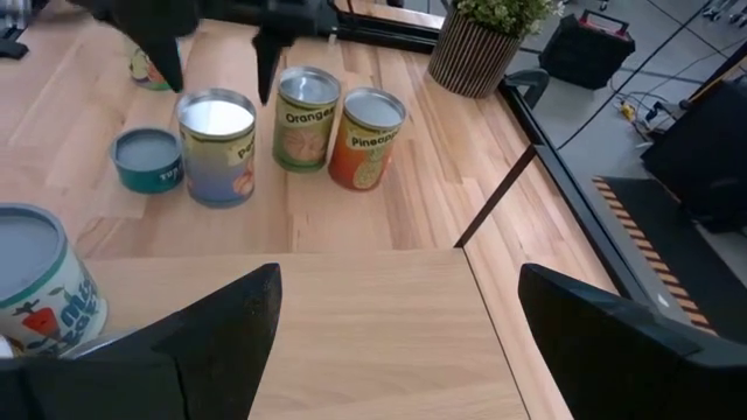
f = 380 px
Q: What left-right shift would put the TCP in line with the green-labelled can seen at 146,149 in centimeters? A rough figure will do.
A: 24cm left.
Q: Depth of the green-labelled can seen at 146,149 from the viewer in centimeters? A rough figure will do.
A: 38cm.
